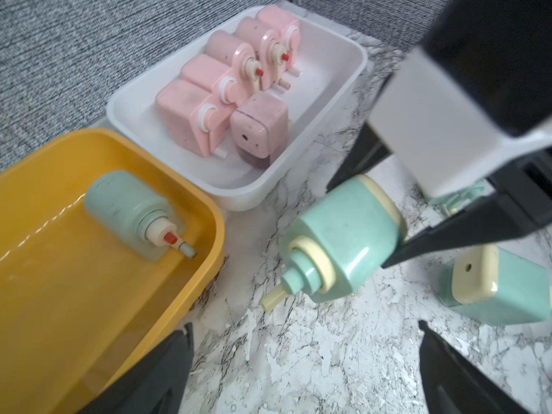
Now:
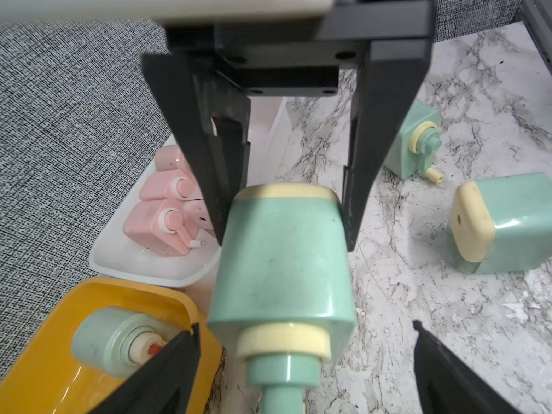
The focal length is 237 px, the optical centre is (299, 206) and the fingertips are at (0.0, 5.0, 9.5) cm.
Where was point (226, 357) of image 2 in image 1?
[222, 271]
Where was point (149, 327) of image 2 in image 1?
[167, 214]
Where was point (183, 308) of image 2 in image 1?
[206, 213]
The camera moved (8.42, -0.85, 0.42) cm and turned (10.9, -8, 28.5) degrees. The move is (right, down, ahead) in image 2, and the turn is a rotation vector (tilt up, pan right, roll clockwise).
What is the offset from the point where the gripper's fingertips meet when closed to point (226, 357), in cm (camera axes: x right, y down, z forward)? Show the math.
Same point in image 1: (222, 271)
Lens distortion: small
Corrected for the turn = (222, 271) rotated by (-10.9, 8, -28.5) degrees = (305, 342)
Parallax in x = 305 - 226 = 79 px
Pixels from centre = 305 - 299 = 6 px
Depth = (focal length · move right - pixels from centre · move ahead) / parallax = (237 · 8.42 - 6 · 0.42) / 79 = (1995.54 - 2.52) / 79 = 1993.02 / 79 = 25.2 cm
Right of the camera ≈ -7.8 cm
Down from the camera ≈ 15.0 cm
From the fingertips = (right, down, depth) - fingertips = (-7.8, 15.0, 25.2) - (0.0, 5.0, 9.5) = (-7.8, 10.0, 15.7) cm
Is that point where the fingertips would close? no
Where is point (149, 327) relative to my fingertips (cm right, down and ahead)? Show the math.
Same point in image 1: (167, 214)
Lens distortion: small
Corrected for the turn = (167, 214) rotated by (-10.9, 8, -28.5) degrees = (231, 310)
Parallax in x = 231 - 149 = 82 px
Pixels from centre = 231 - 299 = -68 px
Depth = (focal length · move right - pixels from centre · move ahead) / parallax = (237 · 8.42 - (-68) · 0.42) / 82 = (1995.54 - (-28.56)) / 82 = 2024.1 / 82 = 24.7 cm
Right of the camera ≈ -15.7 cm
Down from the camera ≈ 11.8 cm
From the fingertips = (right, down, depth) - fingertips = (-15.7, 11.8, 24.7) - (0.0, 5.0, 9.5) = (-15.7, 6.8, 15.2) cm
Is that point where the fingertips would close? no
